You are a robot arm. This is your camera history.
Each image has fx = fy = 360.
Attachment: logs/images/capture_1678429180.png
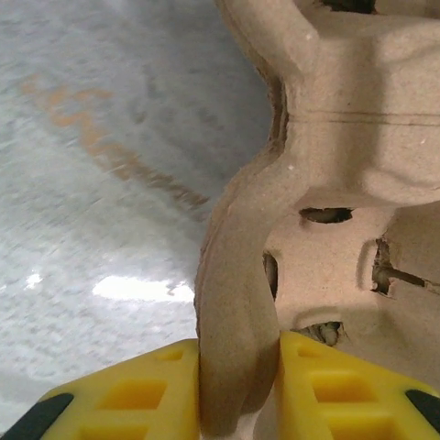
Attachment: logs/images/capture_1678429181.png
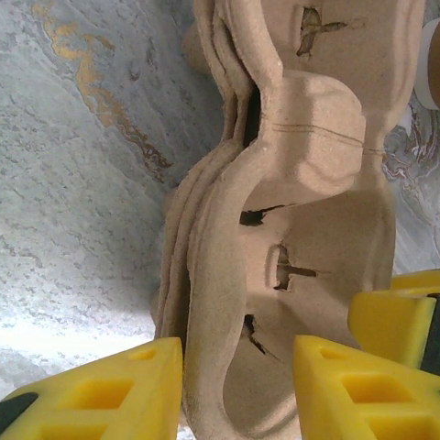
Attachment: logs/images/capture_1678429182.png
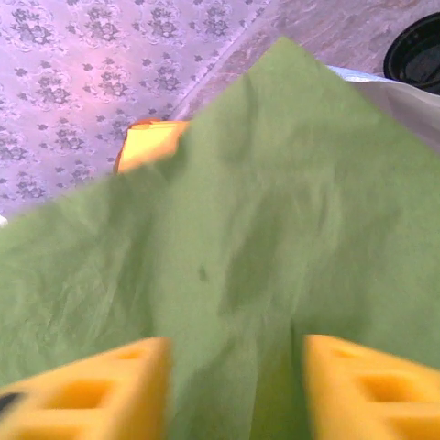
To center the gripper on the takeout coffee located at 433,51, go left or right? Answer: right
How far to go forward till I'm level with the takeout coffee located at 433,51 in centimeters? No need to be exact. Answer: approximately 35 centimeters
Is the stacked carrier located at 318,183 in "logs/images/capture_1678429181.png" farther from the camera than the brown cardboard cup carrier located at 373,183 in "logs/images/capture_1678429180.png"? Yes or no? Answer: yes
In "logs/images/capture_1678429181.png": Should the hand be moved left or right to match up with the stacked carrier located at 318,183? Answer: right
